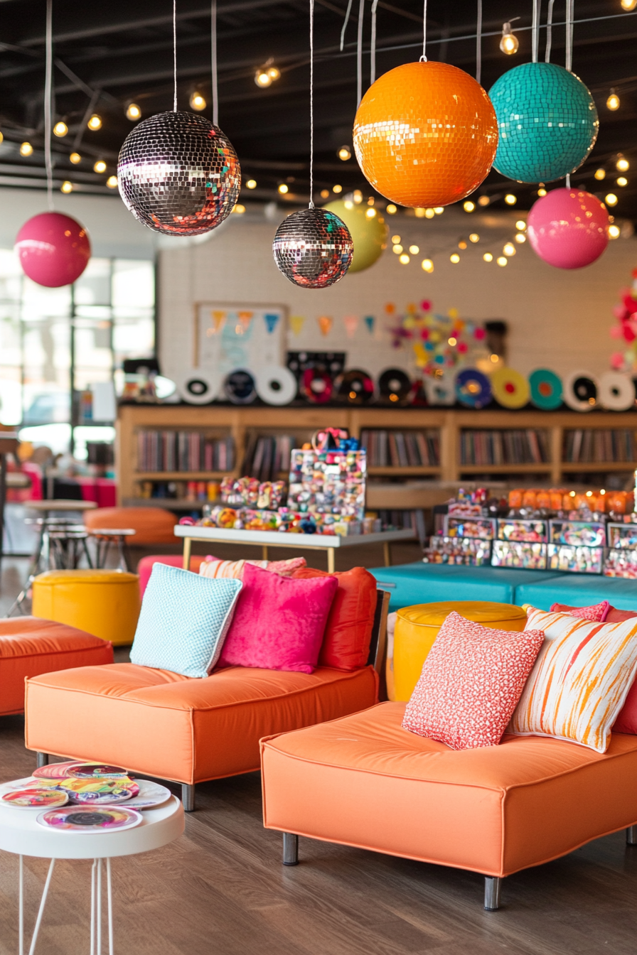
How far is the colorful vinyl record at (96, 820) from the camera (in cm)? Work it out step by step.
Edge pixels: (36, 818), (142, 818)
Real size ≈ 24.1 cm
Size in pixels = 142 − 36 = 106 px
Focal length ≈ 1100 px
Distance = focal length × real size / size in pixels = 1100 × 24.1 / 106 = 250.1 cm
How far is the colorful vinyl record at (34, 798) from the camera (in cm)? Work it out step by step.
Edge pixels: (0, 798), (68, 798)
Real size ≈ 16.2 cm
Size in pixels = 68 − 0 = 68 px
Distance = focal length × real size / size in pixels = 1100 × 16.2 / 68 = 262.1 cm
